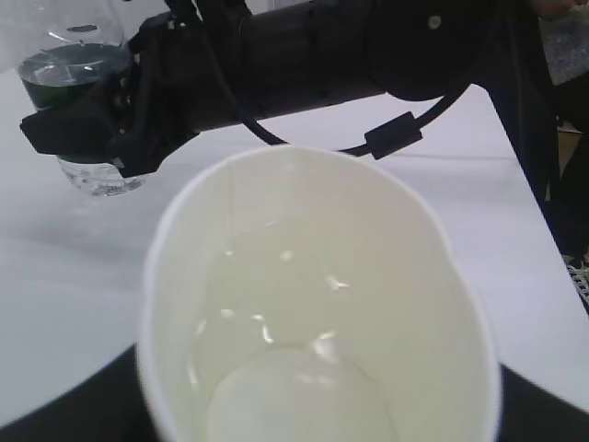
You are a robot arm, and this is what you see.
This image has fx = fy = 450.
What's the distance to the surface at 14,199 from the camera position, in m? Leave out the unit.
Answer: 0.327
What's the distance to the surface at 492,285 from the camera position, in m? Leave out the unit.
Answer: 0.267
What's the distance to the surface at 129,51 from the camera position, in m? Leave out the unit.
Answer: 0.229
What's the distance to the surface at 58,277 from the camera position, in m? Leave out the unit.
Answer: 0.268
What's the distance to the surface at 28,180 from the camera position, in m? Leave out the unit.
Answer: 0.345
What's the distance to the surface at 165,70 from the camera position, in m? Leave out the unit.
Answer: 0.221
